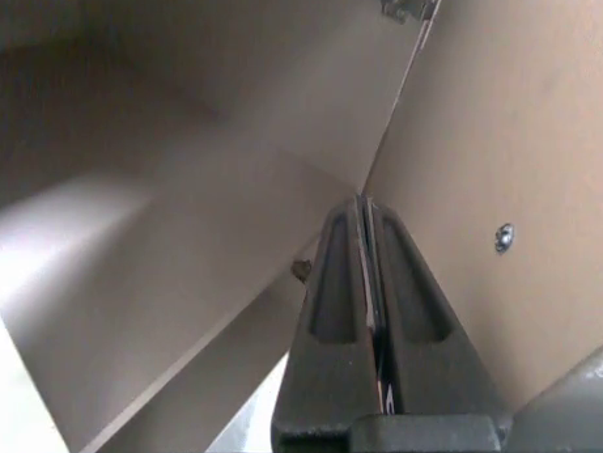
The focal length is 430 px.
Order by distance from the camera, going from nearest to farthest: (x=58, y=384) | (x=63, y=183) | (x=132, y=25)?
(x=58, y=384), (x=63, y=183), (x=132, y=25)

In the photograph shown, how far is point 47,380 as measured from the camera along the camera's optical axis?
29.7cm

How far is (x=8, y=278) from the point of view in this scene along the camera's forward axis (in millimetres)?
347

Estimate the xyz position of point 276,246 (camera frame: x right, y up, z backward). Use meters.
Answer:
(-0.023, -0.021, -0.433)

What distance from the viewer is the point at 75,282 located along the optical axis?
1.170 ft

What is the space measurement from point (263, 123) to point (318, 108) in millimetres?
87

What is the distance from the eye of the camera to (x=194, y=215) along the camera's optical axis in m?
0.439

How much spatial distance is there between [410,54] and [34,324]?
1.295 ft

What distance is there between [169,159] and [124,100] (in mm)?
129

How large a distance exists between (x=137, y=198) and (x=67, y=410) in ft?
0.700

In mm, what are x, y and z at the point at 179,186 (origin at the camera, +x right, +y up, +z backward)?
(-128, 42, -464)

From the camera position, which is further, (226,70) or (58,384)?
(226,70)

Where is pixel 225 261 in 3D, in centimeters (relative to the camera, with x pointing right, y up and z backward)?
(-7.0, -3.3, -40.6)

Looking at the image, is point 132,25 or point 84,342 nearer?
point 84,342

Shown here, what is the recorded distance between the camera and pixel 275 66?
497mm

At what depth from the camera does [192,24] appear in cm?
52.9

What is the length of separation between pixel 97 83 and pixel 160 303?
1.174 ft

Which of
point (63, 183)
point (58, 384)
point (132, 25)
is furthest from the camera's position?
point (132, 25)

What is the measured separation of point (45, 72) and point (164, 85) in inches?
5.66

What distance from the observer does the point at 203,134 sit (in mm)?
540

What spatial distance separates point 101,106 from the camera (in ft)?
1.758

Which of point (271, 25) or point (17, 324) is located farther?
point (271, 25)

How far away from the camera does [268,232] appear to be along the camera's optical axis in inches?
17.48
